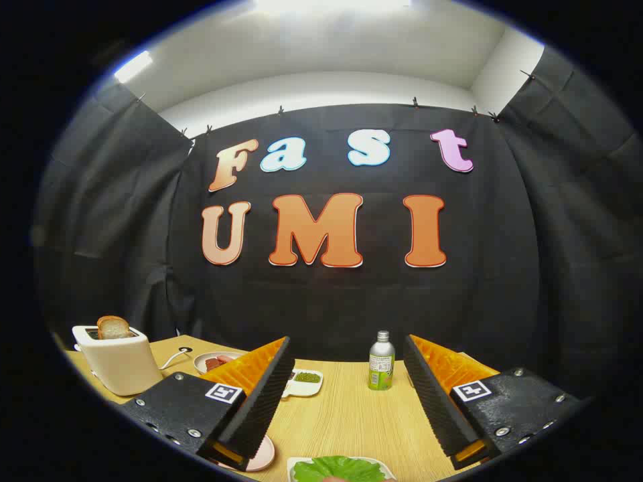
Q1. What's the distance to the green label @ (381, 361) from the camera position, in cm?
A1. I'd estimate 40.4 cm.

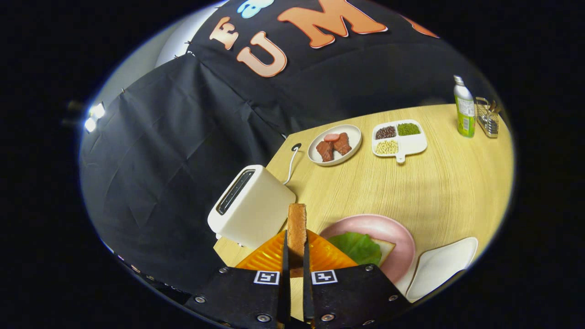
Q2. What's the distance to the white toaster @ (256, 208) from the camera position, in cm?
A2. I'd estimate 32.4 cm.

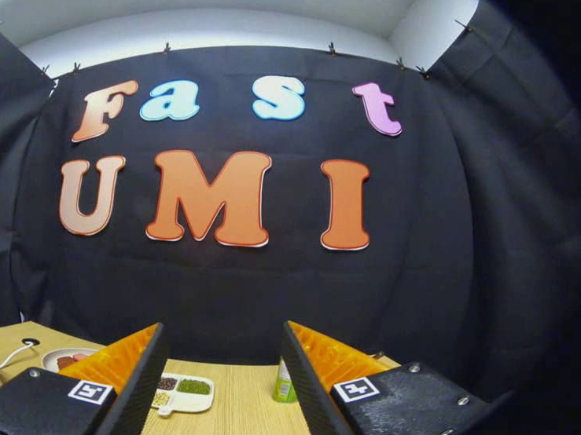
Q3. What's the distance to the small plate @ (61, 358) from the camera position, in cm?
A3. I'd estimate 31.7 cm.

